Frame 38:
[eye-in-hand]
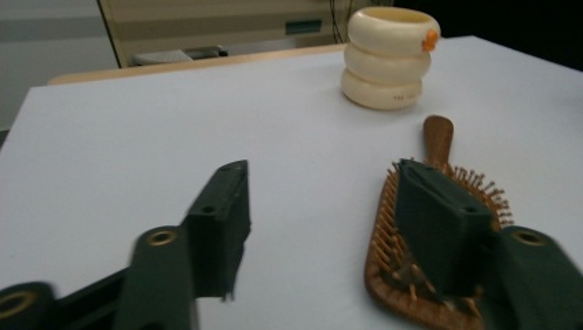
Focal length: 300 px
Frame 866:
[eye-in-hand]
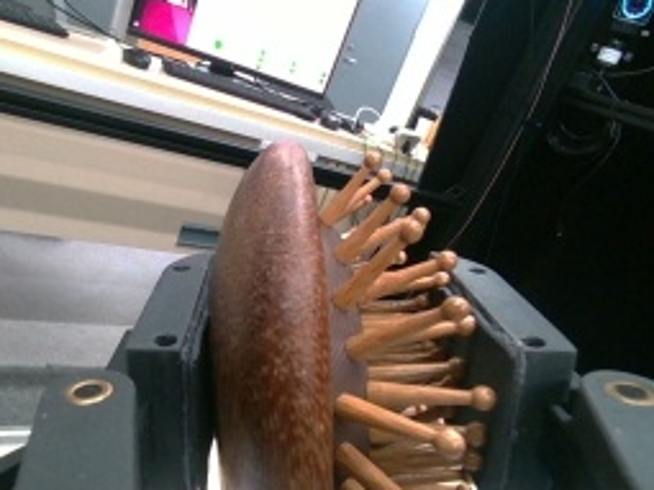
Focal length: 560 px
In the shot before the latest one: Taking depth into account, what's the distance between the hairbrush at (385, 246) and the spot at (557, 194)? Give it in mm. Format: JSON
{"result_mm": 188}
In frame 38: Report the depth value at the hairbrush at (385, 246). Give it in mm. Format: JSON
{"result_mm": 185}
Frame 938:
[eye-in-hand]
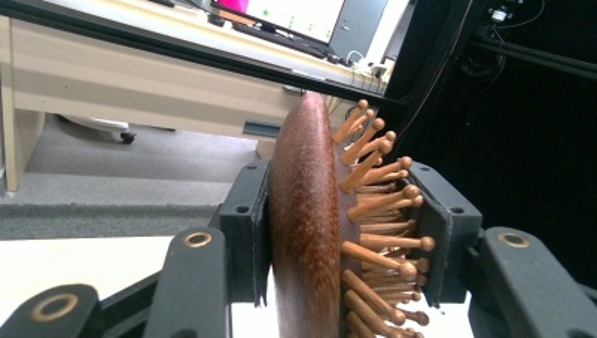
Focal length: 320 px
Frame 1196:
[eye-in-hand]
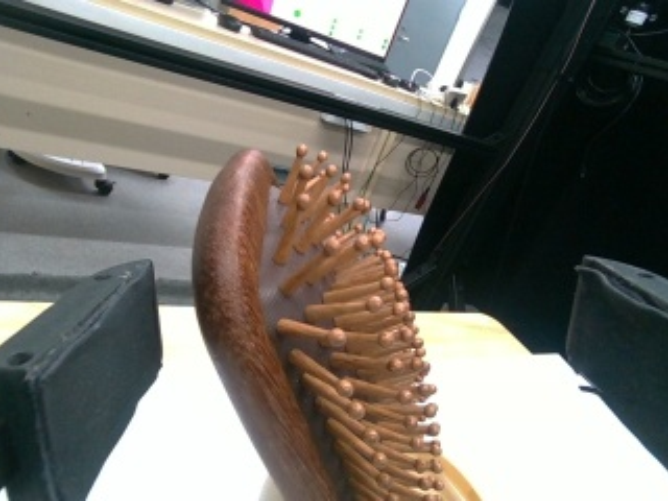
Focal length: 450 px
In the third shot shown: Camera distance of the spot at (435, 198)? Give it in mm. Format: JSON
{"result_mm": 88}
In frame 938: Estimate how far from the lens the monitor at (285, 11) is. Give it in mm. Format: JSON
{"result_mm": 1550}
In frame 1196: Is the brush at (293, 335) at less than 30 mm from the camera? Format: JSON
{"result": false}
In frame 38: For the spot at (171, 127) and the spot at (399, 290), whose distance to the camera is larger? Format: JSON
{"result": "spot at (171, 127)"}
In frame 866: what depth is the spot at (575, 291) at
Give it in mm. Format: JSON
{"result_mm": 1391}
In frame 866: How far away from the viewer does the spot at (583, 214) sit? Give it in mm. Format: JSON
{"result_mm": 1394}
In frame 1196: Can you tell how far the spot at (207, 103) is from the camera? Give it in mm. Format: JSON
{"result_mm": 1235}
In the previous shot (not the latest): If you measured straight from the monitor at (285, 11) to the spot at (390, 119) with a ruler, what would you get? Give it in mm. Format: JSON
{"result_mm": 740}
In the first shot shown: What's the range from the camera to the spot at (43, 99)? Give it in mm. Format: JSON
{"result_mm": 353}
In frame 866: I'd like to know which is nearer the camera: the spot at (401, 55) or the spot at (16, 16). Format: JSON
{"result": "spot at (16, 16)"}
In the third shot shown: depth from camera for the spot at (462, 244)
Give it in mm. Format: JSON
{"result_mm": 81}
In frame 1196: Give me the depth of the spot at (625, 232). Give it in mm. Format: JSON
{"result_mm": 1247}
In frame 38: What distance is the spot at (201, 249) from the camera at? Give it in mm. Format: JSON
{"result_mm": 72}
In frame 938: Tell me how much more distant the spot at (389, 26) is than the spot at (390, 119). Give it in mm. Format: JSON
{"result_mm": 3103}
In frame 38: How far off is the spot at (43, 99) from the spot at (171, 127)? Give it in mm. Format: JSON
{"result_mm": 176}
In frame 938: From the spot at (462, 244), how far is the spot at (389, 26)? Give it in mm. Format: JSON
{"result_mm": 4988}
